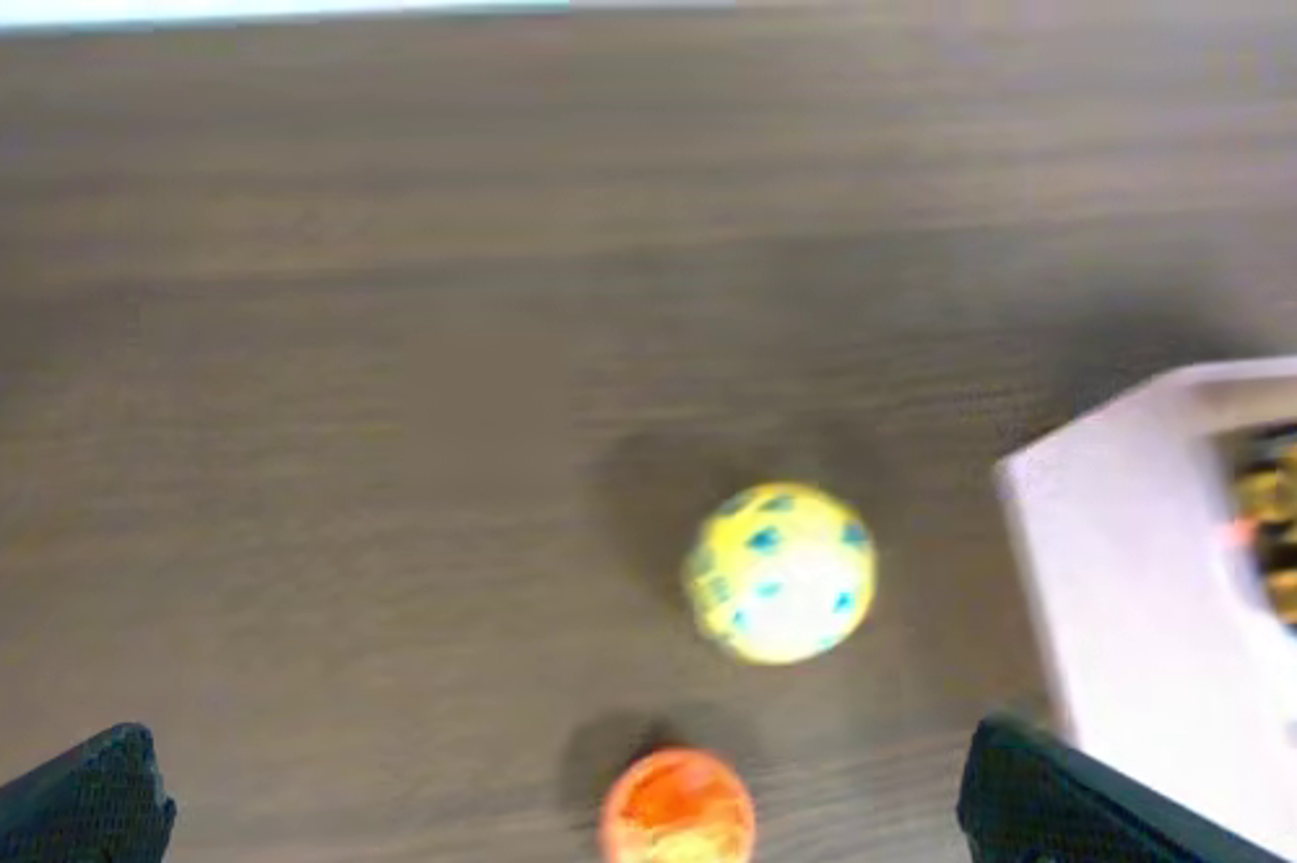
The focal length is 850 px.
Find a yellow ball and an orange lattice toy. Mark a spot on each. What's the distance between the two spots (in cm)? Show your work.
Yellow ball: pixel (781, 562), depth ≈ 29.6 cm
Orange lattice toy: pixel (677, 830), depth ≈ 30.0 cm
Gap in the image plane ≈ 10.3 cm
Depth gap = 30.0 - 29.6 = 0.4 cm
Total distance = √(gap in the image plane² + depth gap²) = √(10.3² + 0.4²) = 10.3 cm
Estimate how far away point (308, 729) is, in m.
0.330
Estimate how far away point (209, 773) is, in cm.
32.4
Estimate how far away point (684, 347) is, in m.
0.388
